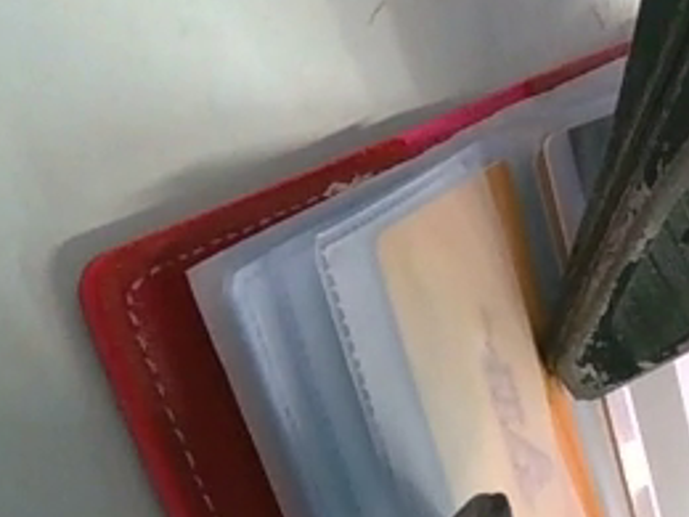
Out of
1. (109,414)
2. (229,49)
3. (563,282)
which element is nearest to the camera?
(109,414)

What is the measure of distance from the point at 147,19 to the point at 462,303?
0.187ft

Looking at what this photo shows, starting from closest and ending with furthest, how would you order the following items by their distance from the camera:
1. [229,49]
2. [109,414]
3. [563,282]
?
[109,414] < [229,49] < [563,282]

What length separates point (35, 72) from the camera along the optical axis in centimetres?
13.6

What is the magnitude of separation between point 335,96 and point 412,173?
1.6 centimetres

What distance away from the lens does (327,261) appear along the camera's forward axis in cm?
14.7

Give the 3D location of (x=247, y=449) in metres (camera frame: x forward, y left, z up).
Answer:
(0.146, 0.011, -0.024)

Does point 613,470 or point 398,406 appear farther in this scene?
point 613,470

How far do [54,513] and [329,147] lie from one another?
65 millimetres

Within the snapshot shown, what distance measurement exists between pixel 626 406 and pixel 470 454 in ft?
0.160

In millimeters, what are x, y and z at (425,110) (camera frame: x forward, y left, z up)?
(186, -13, 23)

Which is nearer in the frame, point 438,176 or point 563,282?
point 438,176

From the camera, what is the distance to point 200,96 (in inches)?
6.01

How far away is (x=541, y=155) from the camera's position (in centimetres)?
19.4

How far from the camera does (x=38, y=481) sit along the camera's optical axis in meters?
0.129

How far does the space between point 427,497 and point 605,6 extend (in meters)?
0.125

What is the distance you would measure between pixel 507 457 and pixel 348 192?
0.048 m

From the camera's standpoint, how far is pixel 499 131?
0.631 feet

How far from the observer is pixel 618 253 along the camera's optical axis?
0.173 meters

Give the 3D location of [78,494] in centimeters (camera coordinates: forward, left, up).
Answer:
(13.2, 2.8, -2.6)

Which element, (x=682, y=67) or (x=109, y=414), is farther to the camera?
(x=682, y=67)

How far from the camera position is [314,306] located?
14.6cm

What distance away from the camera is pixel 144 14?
0.486 ft
